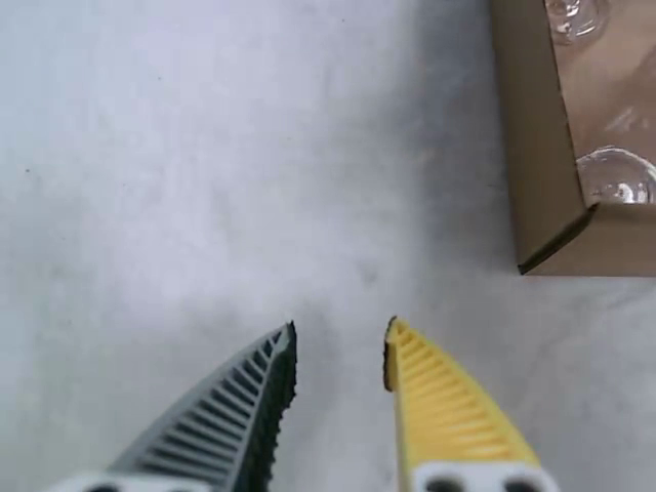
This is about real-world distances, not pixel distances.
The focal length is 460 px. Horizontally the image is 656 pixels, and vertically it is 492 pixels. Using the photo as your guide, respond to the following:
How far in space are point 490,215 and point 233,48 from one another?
130 millimetres

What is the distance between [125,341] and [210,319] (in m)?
0.033

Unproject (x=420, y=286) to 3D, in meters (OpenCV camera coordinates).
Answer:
(0.039, 0.017, 0.176)

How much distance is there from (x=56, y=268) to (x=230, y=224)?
0.227ft

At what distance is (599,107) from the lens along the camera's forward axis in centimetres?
17.2

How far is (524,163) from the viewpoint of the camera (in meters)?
0.164

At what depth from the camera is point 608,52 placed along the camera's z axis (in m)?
0.178

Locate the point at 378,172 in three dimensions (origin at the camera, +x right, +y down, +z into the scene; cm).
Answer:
(2.4, -2.8, 18.8)

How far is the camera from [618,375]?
0.164 meters

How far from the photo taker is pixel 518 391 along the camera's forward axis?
0.164 metres

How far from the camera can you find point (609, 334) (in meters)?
0.167

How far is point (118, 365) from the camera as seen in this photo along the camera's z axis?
0.174 meters

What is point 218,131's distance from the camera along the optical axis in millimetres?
196

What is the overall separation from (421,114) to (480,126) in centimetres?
2.4

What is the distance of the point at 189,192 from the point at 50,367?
83 millimetres

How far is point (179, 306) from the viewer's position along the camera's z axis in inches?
7.04

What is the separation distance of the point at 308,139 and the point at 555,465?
149 mm

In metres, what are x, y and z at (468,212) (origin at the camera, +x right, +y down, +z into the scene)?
(0.059, -0.012, 0.182)
